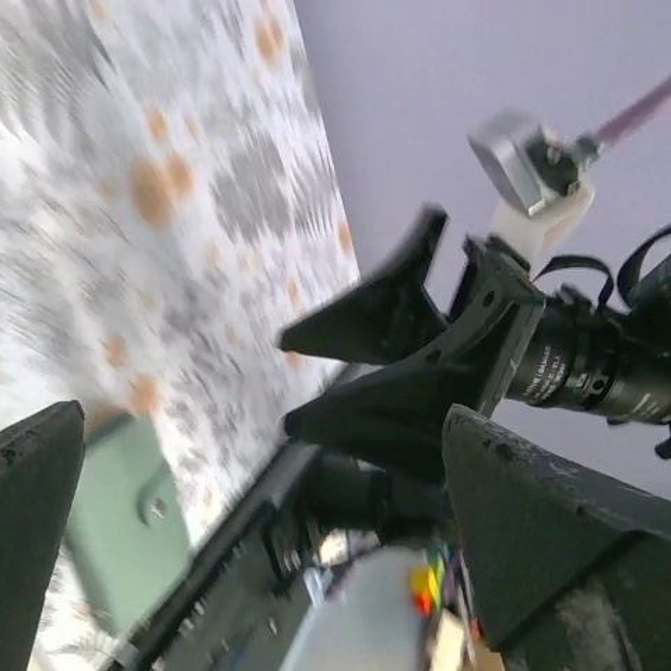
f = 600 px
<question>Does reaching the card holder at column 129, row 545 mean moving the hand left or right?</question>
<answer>left</answer>
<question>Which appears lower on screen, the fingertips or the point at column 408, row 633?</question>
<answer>the point at column 408, row 633</answer>
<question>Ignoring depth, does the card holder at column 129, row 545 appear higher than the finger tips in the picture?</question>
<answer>no</answer>
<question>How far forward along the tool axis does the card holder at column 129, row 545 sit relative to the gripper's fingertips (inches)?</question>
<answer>around 1.9in</answer>
